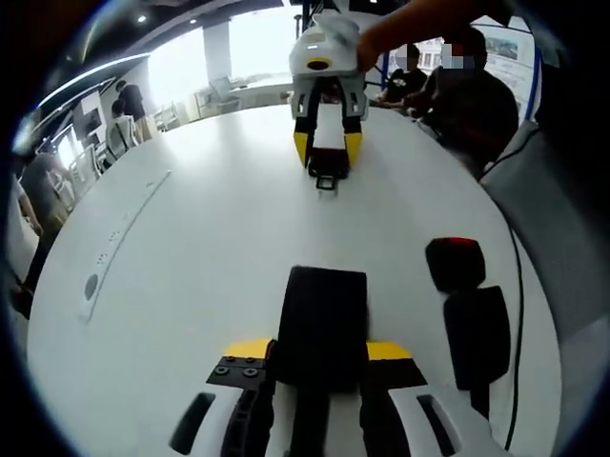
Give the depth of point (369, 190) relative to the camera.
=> The camera is 25 cm from point (369, 190).
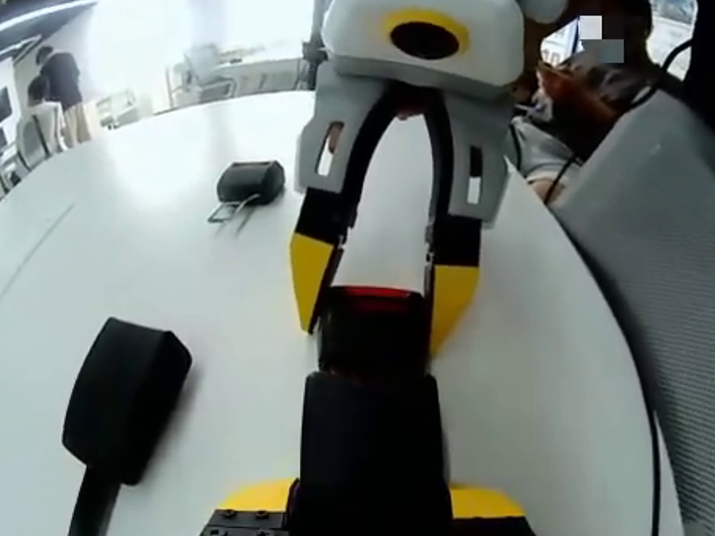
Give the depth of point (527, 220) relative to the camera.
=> The camera is 27 cm from point (527, 220).
